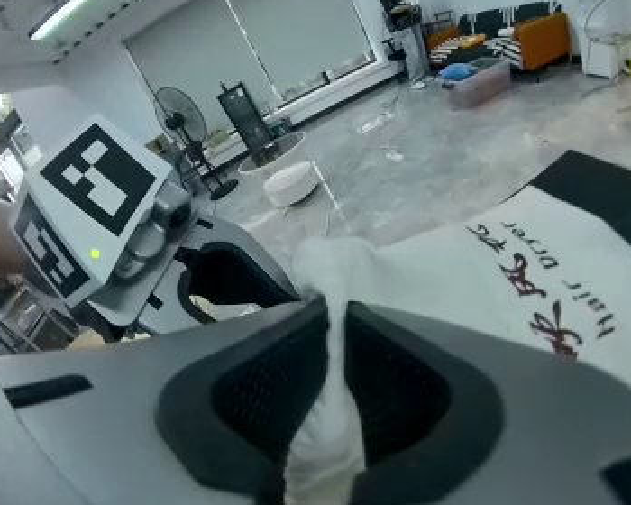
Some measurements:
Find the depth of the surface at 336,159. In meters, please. 2.418 m
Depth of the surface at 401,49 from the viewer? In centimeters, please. 313.2 cm
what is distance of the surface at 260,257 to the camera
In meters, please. 0.221 m
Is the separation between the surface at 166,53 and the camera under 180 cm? no
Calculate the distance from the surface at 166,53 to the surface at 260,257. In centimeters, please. 458.3 cm
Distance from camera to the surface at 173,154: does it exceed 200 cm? yes
